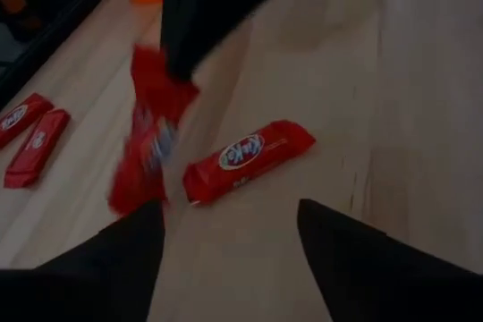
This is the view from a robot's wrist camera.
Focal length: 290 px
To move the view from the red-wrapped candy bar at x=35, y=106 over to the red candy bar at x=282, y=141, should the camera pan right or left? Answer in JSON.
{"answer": "right"}
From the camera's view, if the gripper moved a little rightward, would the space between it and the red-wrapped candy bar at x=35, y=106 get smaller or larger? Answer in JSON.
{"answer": "larger"}
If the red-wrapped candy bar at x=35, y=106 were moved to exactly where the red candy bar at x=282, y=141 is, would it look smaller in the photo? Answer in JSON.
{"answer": "no"}
